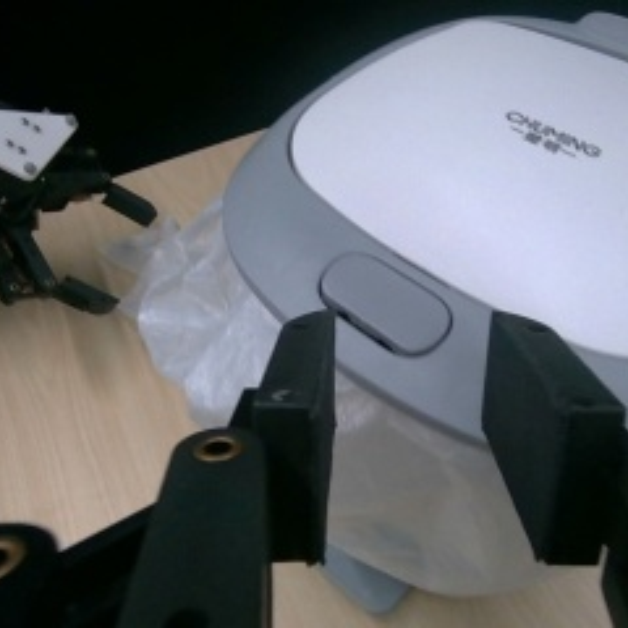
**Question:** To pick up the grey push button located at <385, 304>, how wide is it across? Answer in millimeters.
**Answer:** Around 21mm, I'd say.

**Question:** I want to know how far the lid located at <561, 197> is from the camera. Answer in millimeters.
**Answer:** Somewhere near 186mm.

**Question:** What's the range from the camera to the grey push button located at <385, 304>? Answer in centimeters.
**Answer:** Depth: 16.4cm.

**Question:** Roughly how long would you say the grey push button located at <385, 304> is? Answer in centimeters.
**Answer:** About 4.0cm, I think.

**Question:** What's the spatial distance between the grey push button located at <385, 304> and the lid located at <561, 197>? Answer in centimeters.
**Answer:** I get 7.2cm.

